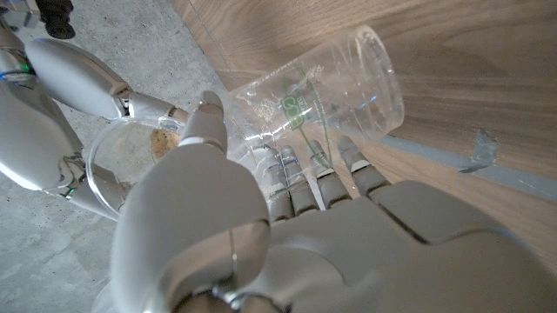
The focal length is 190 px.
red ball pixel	red ball not found
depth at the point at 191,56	71.9 centimeters
